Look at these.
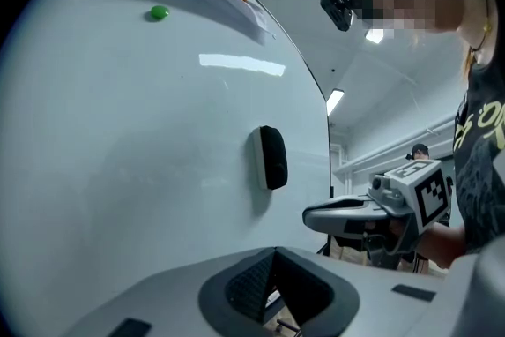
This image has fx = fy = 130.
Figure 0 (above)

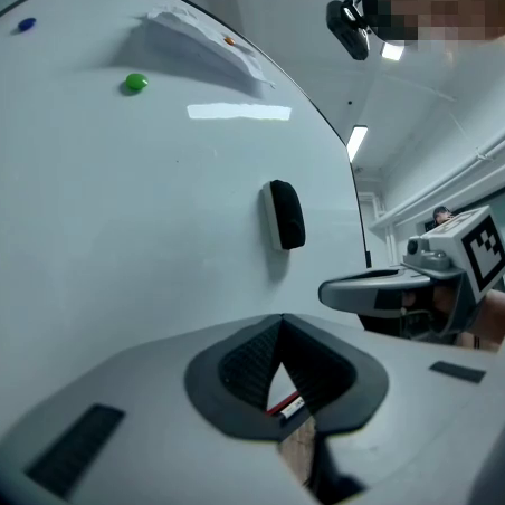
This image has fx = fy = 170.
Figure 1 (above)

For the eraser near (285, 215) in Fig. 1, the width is 49 millimetres.
